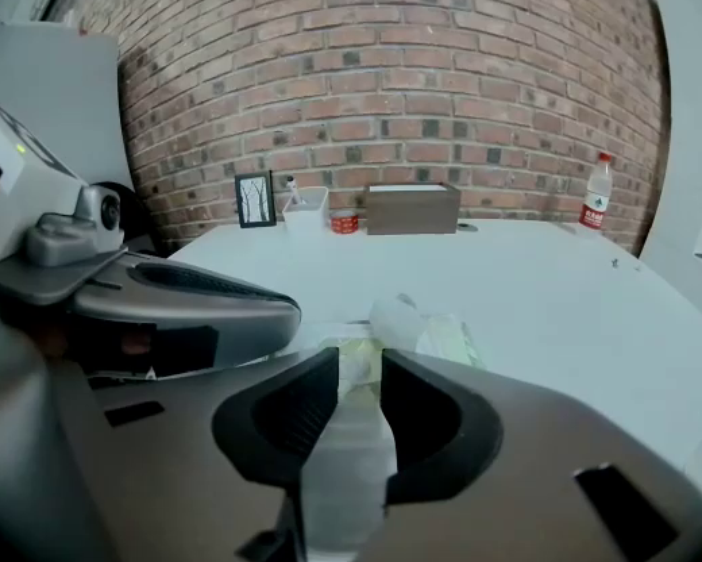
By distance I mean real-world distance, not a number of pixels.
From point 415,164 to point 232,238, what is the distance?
0.501m

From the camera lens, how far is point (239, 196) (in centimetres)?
50.0

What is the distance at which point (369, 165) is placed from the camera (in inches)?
17.72

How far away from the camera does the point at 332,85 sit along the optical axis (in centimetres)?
34.3

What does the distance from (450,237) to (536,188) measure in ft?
1.182

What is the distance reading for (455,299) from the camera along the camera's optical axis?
0.254 meters

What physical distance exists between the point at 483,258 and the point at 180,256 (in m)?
0.670

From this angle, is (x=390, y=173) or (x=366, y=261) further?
(x=390, y=173)

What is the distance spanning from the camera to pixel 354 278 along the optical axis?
310mm

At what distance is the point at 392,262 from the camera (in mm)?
338

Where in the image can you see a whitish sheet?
(347, 454)

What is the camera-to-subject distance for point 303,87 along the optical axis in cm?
34.8

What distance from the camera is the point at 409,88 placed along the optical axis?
33.1cm

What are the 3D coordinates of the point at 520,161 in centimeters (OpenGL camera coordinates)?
(45.3, 30.6, -38.5)

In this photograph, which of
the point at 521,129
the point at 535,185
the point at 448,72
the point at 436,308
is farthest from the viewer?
the point at 535,185

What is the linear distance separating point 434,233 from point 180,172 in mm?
770

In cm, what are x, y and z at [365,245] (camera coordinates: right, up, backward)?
(2.8, 7.0, -39.5)

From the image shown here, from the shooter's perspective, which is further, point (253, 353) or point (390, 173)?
point (390, 173)
